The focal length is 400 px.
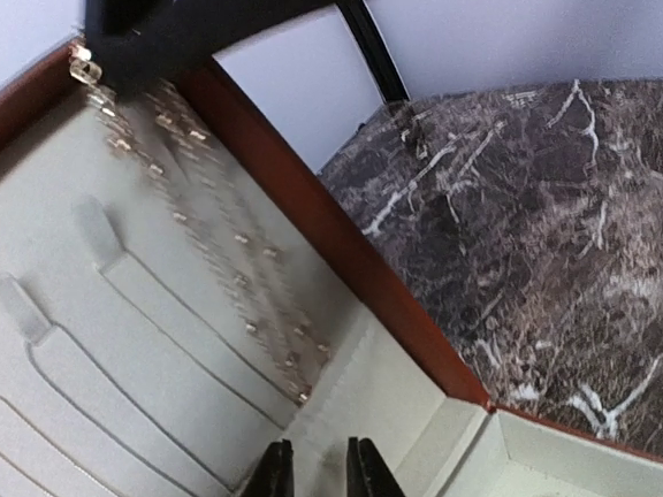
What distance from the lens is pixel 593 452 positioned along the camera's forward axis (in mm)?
99

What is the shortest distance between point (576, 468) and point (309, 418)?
0.356 feet

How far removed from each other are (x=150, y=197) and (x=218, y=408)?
6.0 cm

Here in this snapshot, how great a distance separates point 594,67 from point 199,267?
1.789 ft

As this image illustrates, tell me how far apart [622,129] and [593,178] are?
83mm

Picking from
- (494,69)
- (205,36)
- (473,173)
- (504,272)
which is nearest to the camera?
(205,36)

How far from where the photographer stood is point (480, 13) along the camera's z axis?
1.502ft

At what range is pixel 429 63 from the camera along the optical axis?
56.9 centimetres

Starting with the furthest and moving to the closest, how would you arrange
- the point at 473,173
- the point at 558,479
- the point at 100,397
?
the point at 473,173 > the point at 558,479 > the point at 100,397

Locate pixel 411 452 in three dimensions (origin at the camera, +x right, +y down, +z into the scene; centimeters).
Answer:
(3.1, 7.6, 13.3)

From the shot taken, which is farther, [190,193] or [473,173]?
[473,173]

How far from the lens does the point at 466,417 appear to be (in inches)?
5.16

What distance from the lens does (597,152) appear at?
282mm

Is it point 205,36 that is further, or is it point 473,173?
point 473,173

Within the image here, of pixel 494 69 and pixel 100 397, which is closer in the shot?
pixel 100 397

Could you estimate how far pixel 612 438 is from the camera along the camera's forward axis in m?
0.139

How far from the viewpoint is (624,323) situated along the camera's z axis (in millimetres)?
176

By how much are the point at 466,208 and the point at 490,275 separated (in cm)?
8.1

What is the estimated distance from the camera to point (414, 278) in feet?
0.934

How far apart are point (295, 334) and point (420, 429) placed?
6.7 cm

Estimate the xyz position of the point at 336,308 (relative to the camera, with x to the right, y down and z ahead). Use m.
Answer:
(0.002, 0.019, 0.122)

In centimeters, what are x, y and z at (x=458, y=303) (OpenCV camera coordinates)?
(8.3, 3.6, 24.8)

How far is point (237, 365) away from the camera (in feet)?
0.342
